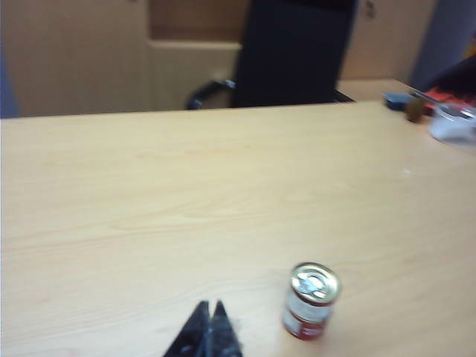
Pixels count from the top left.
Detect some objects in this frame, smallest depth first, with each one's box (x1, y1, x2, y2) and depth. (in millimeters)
- small tin can: [283, 263, 341, 340]; 372 mm
- white plastic container: [428, 103, 476, 147]; 898 mm
- wooden cabinet: [1, 0, 152, 116]; 1337 mm
- black office chair: [187, 0, 358, 109]; 1430 mm

